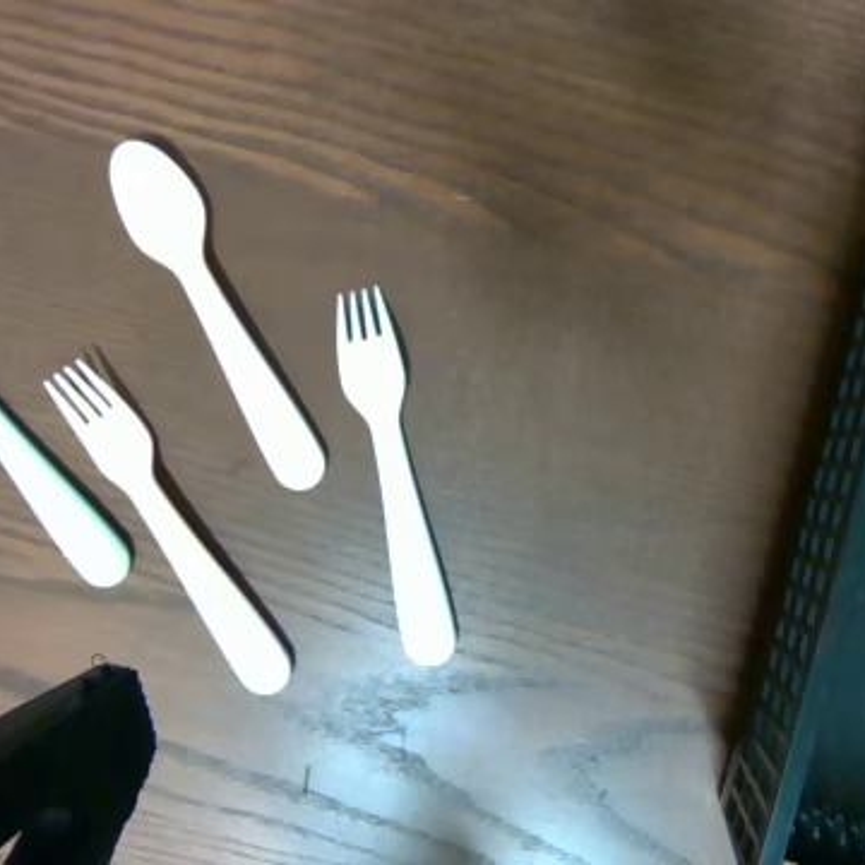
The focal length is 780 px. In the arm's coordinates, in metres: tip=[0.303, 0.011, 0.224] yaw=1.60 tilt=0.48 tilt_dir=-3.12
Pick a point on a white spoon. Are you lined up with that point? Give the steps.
White spoon: at (162, 205)
Where the gripper would land: (497, 527)
Offset right in the image ≈ -0.141 m
Offset up in the image ≈ 0.133 m
Image right, in the arm's axes = (cos(yaw), sin(yaw)) = (cos(1.60), sin(1.60)) = (-0.029, 1.000)
Image up, in the arm's axes = (-sin(yaw), cos(yaw)) = (-1.000, -0.029)
Move = offset right × image right + offset up × image up = -0.141 × (-0.029, 1.000) + 0.133 × (-1.000, -0.029) = (-0.129, -0.145) m
Goal = tip + move = (0.303, 0.011) + (-0.129, -0.145) = (0.174, -0.134) m
Length of the move = √((-0.129)² + (-0.145)²) = 0.194 m
Lined up (within 0.02 m)? 0.194 ≥ 0.02, so no
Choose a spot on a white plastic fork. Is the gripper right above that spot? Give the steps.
White plastic fork: at (376, 380)
Where the gripper would land: (497, 527)
Offset right in the image ≈ -0.050 m
Offset up in the image ≈ 0.060 m
Image right, in the arm's axes = (cos(yaw), sin(yaw)) = (cos(1.60), sin(1.60)) = (-0.029, 1.000)
Image up, in the arm's axes = (-sin(yaw), cos(yaw)) = (-1.000, -0.029)
Move = offset right × image right + offset up × image up = -0.050 × (-0.029, 1.000) + 0.060 × (-1.000, -0.029) = (-0.059, -0.052) m
Goal = tip + move = (0.303, 0.011) + (-0.059, -0.052) = (0.244, -0.041) m
Length of the move = √((-0.059)² + (-0.052)²) = 0.079 m
Lined up (within 0.02 m)? 0.079 ≥ 0.02, so no
